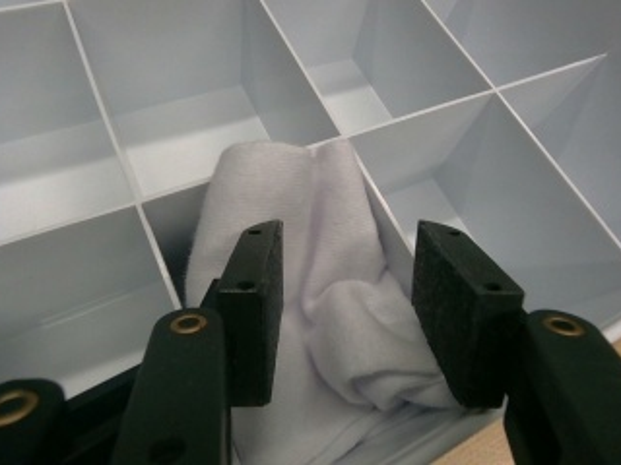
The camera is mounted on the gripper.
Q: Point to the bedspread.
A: I don't see the bedspread anywhere in the frame.
